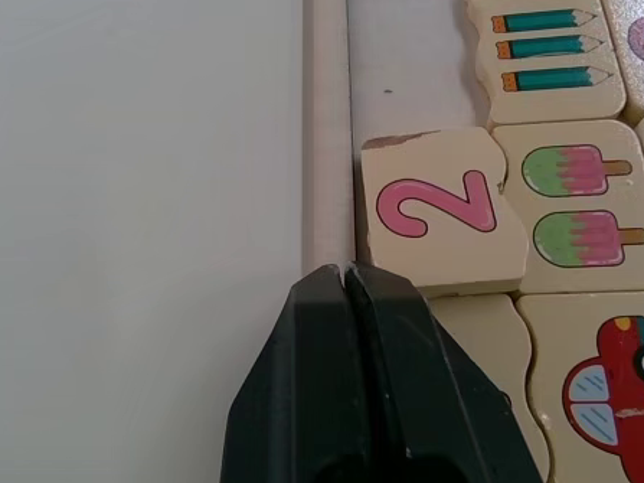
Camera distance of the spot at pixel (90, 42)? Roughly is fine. The depth is 0.14 m.
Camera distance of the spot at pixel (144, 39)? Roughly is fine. The depth is 0.14 m.
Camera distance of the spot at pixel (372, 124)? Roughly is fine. The depth is 0.12 m.
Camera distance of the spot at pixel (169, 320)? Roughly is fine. The depth is 0.11 m.
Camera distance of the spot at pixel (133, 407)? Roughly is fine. The depth is 0.11 m.
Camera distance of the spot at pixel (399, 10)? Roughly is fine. The depth is 0.13 m.
